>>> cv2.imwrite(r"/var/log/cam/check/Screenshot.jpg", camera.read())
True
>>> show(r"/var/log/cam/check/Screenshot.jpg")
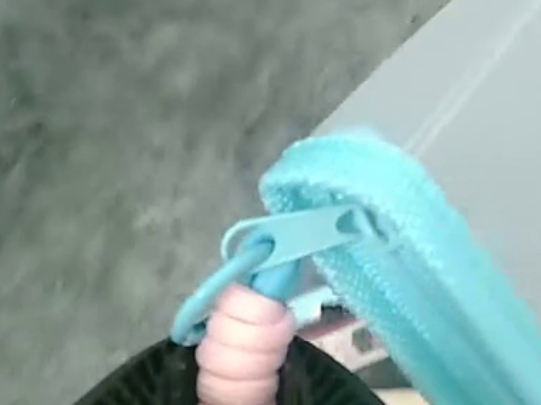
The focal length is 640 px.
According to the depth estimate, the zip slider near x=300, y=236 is 0.111m from the camera.
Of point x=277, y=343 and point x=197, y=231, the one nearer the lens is point x=277, y=343.
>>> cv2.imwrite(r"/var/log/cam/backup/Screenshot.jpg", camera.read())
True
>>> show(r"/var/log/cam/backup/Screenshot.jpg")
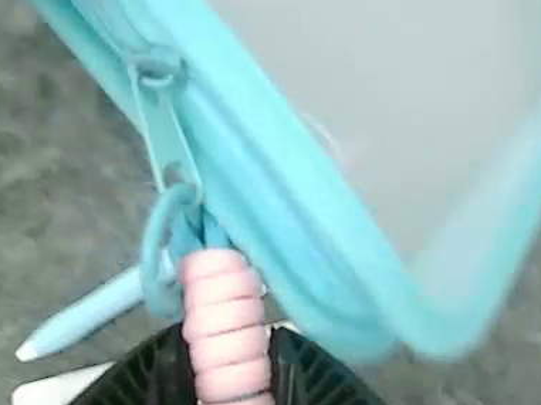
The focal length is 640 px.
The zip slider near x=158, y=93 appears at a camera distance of 0.126m.
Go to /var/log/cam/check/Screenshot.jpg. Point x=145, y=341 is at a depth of 0.234m.
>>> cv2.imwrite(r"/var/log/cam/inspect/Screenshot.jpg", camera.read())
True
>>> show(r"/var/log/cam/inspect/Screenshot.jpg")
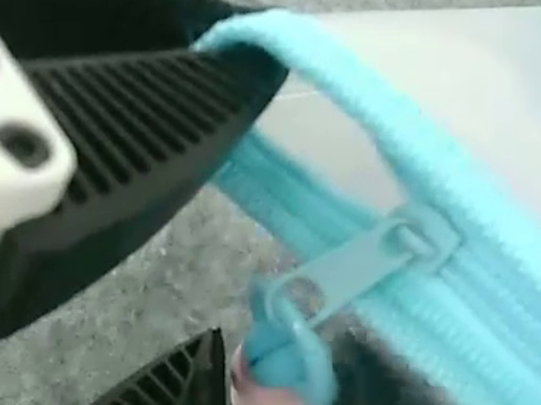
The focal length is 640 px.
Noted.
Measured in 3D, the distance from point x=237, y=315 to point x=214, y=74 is 0.116m.
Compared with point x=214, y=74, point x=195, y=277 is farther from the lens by 0.107m.
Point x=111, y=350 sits 0.195m from the camera.
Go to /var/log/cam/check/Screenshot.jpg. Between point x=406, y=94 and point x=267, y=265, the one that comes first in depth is point x=267, y=265.
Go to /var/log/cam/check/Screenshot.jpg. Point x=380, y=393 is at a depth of 0.241m.
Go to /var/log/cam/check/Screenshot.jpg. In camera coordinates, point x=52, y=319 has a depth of 0.231m.
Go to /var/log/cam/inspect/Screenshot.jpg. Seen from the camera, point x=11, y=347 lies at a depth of 0.194m.
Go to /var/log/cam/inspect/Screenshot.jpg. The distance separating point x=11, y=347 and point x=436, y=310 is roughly 0.144m.
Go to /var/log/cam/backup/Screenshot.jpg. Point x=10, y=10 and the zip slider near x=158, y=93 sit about 0.122m from each other.
